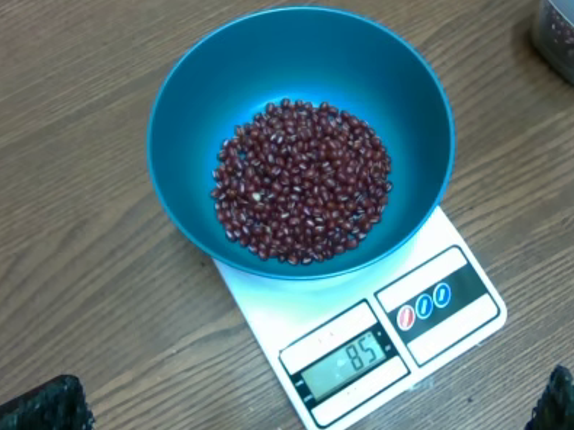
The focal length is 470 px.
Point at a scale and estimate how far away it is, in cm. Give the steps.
Pixel: (358, 331)
Edges: (267, 354), (463, 241)
Apparent size = sqrt((463 - 267)**2 + (354 - 241)**2) = 226 px
Actual size ~ 15.3 cm
Depth = focal length * actual size / apparent size = 470 * 15.3 / 226 = 31.8 cm
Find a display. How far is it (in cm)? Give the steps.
Pixel: (329, 374)
Edges: (309, 387), (378, 343)
Apparent size = sqrt((378 - 309)**2 + (387 - 343)**2) = 82 px
Actual size ~ 5.2 cm
Depth = focal length * actual size / apparent size = 470 * 5.2 / 82 = 29.8 cm
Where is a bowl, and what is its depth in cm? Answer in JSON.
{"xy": [313, 54], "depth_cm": 31.1}
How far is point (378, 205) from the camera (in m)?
0.304
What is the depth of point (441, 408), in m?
0.310
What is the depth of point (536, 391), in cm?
31.3
